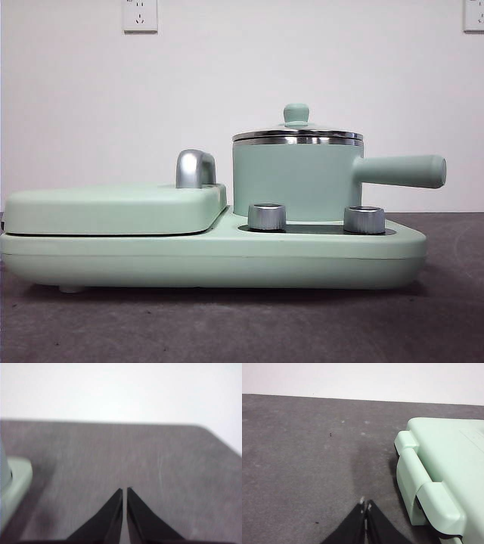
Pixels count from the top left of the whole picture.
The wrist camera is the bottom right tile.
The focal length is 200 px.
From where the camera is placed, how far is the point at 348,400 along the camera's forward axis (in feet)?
2.238

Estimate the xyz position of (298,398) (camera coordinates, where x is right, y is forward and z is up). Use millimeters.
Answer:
(-206, 655, 176)

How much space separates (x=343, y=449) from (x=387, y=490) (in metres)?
0.140

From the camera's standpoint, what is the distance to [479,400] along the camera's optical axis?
73.7 centimetres

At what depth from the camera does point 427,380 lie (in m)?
0.684

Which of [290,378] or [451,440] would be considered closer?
[451,440]

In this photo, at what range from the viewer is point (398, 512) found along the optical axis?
27.2 centimetres

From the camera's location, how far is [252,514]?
252 millimetres

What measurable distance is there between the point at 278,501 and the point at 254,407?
0.390 m

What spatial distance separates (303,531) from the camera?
237 mm

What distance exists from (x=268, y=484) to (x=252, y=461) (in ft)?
0.247

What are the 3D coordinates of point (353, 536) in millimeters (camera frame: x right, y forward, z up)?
(-4, 80, -33)

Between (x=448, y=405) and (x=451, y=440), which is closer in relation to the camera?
(x=451, y=440)

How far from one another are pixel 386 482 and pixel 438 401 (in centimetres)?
52.1

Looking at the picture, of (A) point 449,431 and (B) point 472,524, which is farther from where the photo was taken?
(A) point 449,431

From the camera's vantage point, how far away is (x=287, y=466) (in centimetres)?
34.2

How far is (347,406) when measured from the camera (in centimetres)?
62.7
